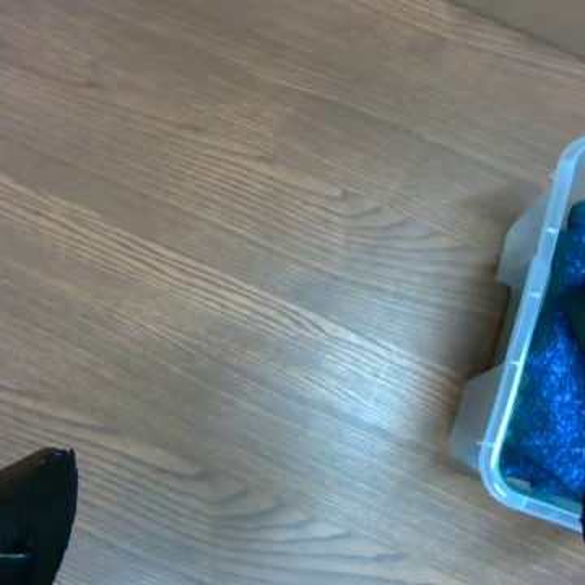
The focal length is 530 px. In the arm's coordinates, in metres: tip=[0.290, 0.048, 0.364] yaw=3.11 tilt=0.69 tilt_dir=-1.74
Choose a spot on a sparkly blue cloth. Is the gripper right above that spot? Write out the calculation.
Sparkly blue cloth: at (554, 444)
Going straight down, the gripper lands at: (275, 430)
Offset right in the picture ≈ 0.186 m
Offset up in the picture ≈ -0.006 m
Picture right, in the arm's axes = (cos(yaw), sin(yaw)) = (cos(3.11), sin(3.11)) = (-1.000, 0.032)
Picture up, in the arm's axes = (-sin(yaw), cos(yaw)) = (-0.032, -1.000)
Move = offset right × picture right + offset up × picture up = 0.186 × (-1.000, 0.032) + (-0.006) × (-0.032, -1.000) = (-0.186, 0.012) m
Goal = tip + move = (0.290, 0.048) + (-0.186, 0.012) = (0.104, 0.060) m
Distance to move = √((-0.186)² + 0.012²) = 0.186 m
Lined up (within 0.02 m)? 0.186 ≥ 0.02, so no
